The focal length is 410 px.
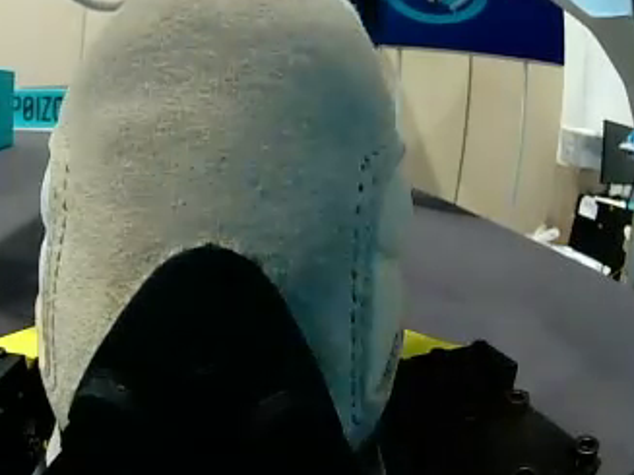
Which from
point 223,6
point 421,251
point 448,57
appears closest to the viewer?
point 223,6

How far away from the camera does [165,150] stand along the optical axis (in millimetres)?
54

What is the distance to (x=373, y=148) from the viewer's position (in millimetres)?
64

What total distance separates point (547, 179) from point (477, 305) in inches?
112.61

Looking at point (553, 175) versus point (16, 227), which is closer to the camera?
point (16, 227)

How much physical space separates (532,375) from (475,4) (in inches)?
76.50

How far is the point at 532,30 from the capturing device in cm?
156.3

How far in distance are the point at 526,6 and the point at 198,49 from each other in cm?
206.4

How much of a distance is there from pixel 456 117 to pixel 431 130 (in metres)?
0.197

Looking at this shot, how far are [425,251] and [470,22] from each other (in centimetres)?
177.8

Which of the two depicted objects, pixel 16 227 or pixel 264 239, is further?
pixel 16 227

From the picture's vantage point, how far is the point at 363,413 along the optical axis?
0.236ft

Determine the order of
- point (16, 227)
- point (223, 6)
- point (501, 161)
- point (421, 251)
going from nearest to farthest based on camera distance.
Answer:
1. point (223, 6)
2. point (16, 227)
3. point (421, 251)
4. point (501, 161)

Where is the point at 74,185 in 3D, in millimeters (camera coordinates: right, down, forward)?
(-39, -8, 57)

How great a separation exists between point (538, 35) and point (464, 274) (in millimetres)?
1850

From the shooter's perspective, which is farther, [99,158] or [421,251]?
[421,251]

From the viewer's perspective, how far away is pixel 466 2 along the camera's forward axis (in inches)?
63.72

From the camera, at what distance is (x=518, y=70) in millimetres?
2250

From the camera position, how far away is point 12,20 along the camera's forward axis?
1750 mm

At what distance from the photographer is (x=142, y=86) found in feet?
0.173

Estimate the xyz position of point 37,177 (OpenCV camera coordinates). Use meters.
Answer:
(-0.318, -0.061, 0.388)

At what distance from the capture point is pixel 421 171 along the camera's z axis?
2408 mm

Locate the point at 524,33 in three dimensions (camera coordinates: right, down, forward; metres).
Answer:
(1.033, -0.870, 1.582)
